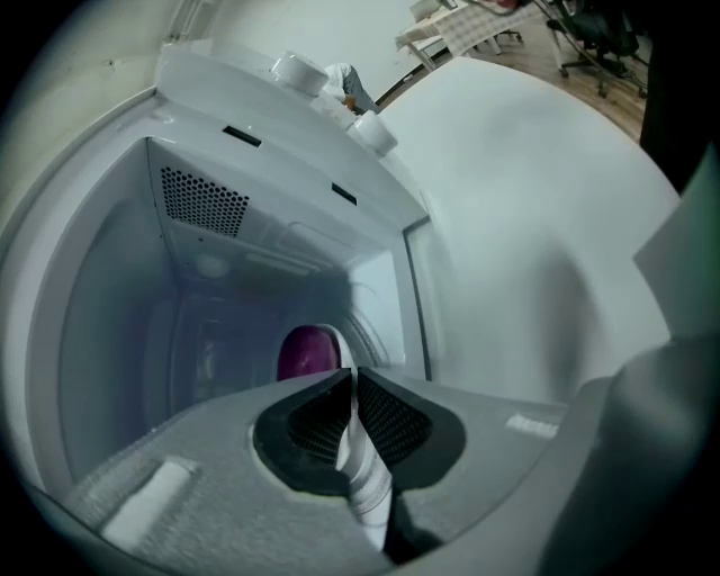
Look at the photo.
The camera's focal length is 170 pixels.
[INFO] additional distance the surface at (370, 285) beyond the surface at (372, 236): 0.022 m
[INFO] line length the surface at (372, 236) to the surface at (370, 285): 0.045 m
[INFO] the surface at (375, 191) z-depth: 0.132 m
